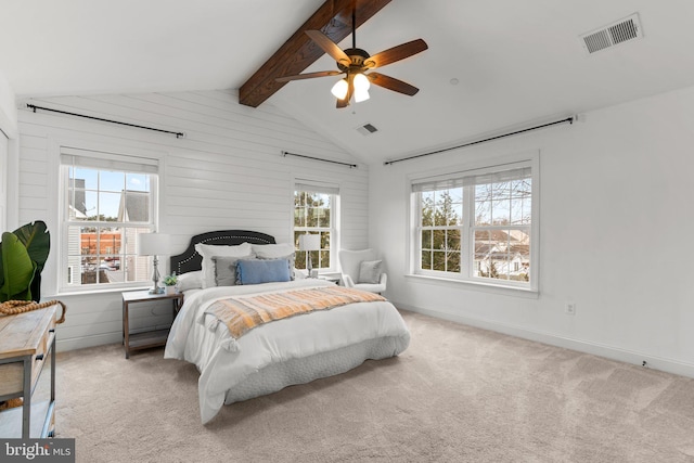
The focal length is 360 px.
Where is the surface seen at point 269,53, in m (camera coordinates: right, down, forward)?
(-0.79, -1.82, 3.65)

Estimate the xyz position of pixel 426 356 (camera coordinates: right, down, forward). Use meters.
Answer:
(0.77, 1.20, 3.45)

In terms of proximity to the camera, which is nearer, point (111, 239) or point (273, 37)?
point (273, 37)

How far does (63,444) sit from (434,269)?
451 centimetres

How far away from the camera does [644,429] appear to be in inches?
86.7

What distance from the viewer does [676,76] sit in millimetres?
2939

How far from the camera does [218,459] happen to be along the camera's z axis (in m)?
1.90

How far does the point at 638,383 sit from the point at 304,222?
4.16 m

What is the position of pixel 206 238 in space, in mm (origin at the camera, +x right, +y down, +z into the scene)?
(-1701, 79, 4324)

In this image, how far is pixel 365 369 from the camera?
10.3 ft

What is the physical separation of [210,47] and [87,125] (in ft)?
5.24

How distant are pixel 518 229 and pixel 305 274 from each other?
2688 mm

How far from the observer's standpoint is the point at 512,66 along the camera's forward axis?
329cm

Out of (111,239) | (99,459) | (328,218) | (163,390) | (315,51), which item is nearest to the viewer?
(99,459)

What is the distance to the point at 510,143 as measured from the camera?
4.21 m

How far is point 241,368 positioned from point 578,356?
10.4 feet

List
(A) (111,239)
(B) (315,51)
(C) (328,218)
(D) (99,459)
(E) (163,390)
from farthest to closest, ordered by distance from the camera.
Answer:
1. (C) (328,218)
2. (A) (111,239)
3. (B) (315,51)
4. (E) (163,390)
5. (D) (99,459)

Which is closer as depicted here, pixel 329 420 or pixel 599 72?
pixel 329 420

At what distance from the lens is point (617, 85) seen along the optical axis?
10.4 ft

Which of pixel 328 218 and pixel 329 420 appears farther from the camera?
pixel 328 218

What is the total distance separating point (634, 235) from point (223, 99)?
473 centimetres

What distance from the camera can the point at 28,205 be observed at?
336cm

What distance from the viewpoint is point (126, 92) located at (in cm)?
385
